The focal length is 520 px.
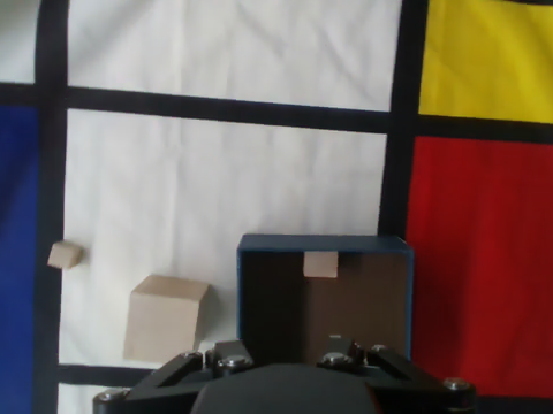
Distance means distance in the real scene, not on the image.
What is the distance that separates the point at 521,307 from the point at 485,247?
0.069 m

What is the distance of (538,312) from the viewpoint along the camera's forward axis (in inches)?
19.62

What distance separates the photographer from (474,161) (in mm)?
484

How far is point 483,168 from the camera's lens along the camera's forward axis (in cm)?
48.5

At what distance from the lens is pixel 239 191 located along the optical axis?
1.611 ft

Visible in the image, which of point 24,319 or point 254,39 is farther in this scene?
point 24,319

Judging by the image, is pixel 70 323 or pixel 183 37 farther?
pixel 70 323

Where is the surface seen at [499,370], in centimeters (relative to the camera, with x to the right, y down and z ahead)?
(21.8, 16.0, 50.5)

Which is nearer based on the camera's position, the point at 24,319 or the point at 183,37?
the point at 183,37

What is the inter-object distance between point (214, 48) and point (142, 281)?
0.749 ft

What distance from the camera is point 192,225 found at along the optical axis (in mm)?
495

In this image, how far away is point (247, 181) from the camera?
0.490m

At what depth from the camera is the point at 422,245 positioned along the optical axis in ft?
1.618

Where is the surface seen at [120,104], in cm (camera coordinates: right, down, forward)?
(-14.3, -9.5, 48.3)

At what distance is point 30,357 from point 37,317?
39mm

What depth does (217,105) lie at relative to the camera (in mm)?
482

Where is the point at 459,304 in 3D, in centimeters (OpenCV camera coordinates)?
(17.6, 9.4, 49.9)

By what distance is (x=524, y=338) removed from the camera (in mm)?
501

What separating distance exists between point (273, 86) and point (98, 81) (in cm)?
15.9

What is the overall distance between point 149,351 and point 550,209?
0.389 meters

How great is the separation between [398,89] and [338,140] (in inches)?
2.87
